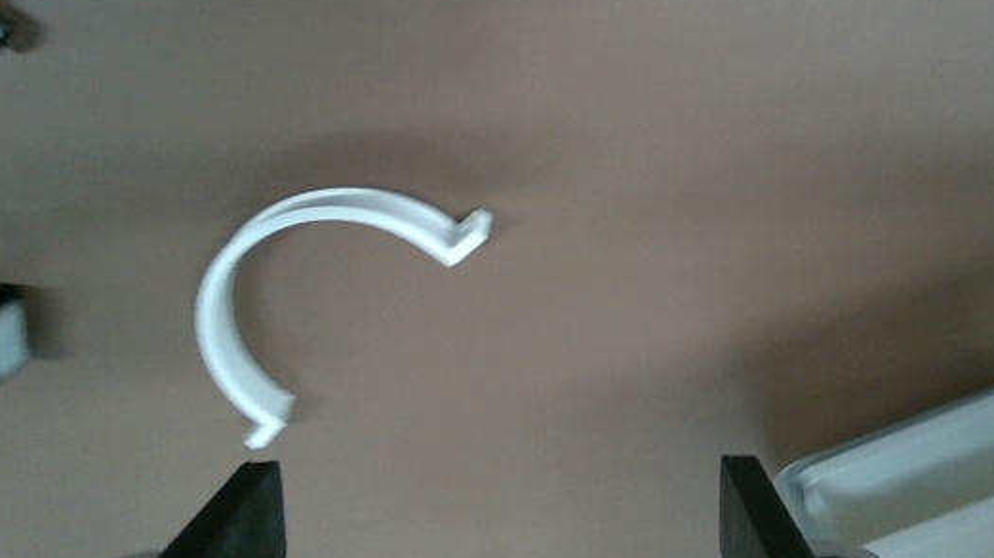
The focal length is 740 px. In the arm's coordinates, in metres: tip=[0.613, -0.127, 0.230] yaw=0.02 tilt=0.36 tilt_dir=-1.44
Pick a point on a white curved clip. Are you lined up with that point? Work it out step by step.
White curved clip: at (446, 240)
Going straight down, the gripper lands at: (511, 114)
Gap right in the image ≈ -0.036 m
Gap up in the image ≈ -0.063 m
Image right, in the arm's axes = (cos(yaw), sin(yaw)) = (cos(0.02), sin(0.02)) = (1.000, 0.020)
Image up, in the arm's axes = (-sin(yaw), cos(yaw)) = (-0.020, 1.000)
Move = gap right · image right + gap up · image up = -0.036 · (1.000, 0.020) + (-0.063) · (-0.020, 1.000) = (-0.035, -0.064) m
Target = tip + move = (0.613, -0.127) + (-0.035, -0.064) = (0.578, -0.191) m
Length of the move = √((-0.035)² + (-0.064)²) = 0.073 m
Lined up (within 0.02 m)? 0.073 ≥ 0.02, so no
